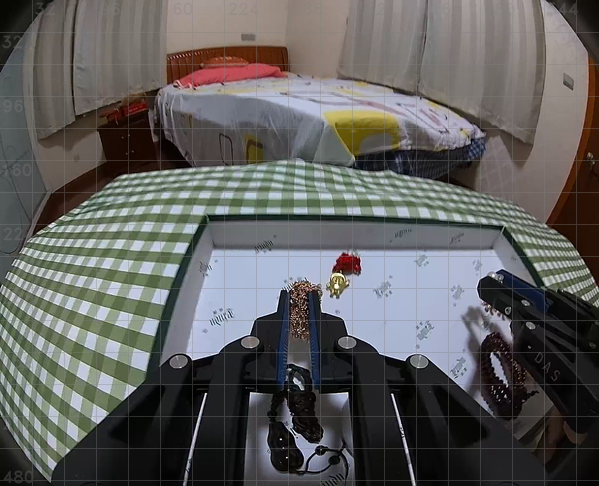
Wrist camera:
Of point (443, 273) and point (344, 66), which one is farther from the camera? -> point (344, 66)
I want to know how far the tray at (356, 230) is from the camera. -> 200 mm
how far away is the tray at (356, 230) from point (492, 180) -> 1679 mm
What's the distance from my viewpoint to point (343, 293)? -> 175 mm
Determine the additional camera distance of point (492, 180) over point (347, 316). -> 1010 mm
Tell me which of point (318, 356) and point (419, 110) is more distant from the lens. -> point (419, 110)
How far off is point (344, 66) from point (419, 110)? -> 1292 mm
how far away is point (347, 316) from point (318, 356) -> 93 mm
